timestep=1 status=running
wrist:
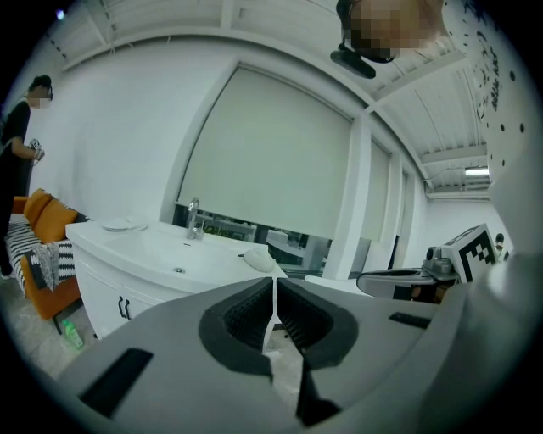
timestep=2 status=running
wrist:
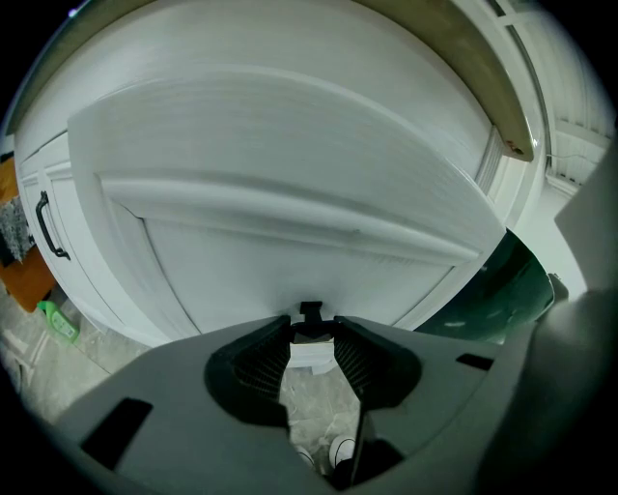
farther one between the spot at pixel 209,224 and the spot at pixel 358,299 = spot at pixel 358,299
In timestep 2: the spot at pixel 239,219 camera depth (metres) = 0.06
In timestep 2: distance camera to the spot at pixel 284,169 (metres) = 0.05
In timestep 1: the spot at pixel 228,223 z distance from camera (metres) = 1.53
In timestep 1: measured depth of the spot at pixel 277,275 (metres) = 0.56
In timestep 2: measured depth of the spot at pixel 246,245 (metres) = 0.07
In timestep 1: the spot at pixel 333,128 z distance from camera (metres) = 1.24
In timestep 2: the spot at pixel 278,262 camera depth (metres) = 0.08
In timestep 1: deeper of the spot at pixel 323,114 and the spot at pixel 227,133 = spot at pixel 323,114
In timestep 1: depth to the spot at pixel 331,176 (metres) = 1.26
